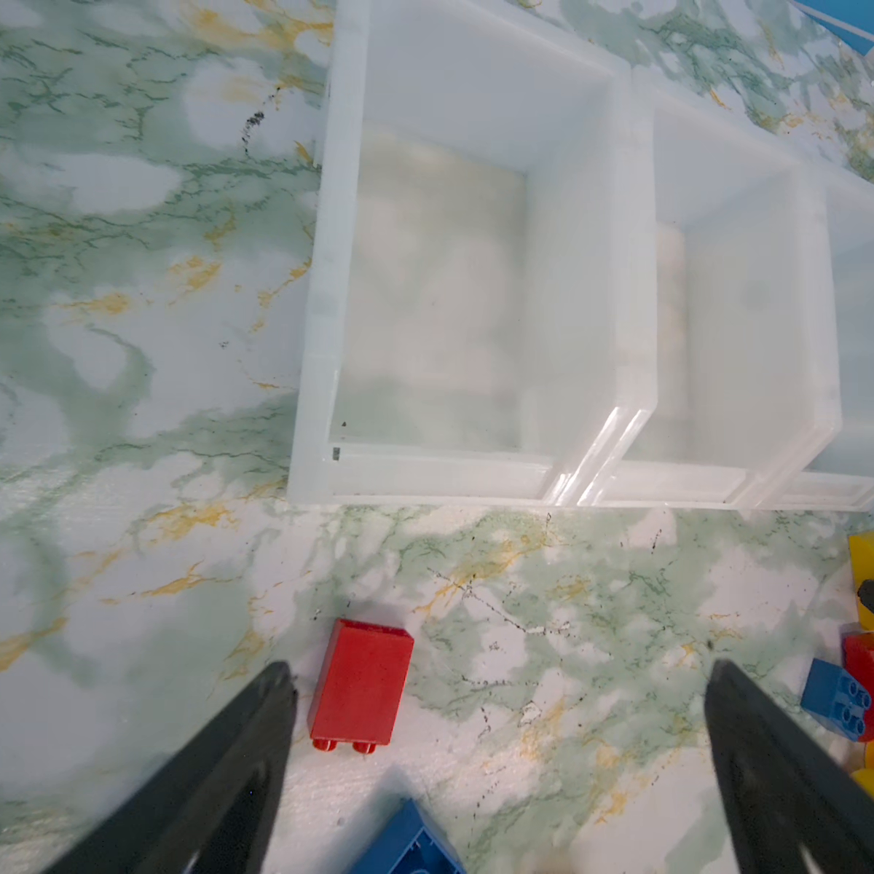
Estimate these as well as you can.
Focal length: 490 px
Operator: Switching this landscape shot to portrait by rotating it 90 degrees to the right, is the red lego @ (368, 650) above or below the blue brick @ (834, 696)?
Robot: Above
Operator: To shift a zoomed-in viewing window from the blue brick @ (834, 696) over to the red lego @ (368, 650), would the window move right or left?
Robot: Left
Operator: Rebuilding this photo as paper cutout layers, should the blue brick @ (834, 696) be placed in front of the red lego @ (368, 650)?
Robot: No
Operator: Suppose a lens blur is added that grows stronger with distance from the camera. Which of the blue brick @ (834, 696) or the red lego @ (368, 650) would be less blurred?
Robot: The red lego
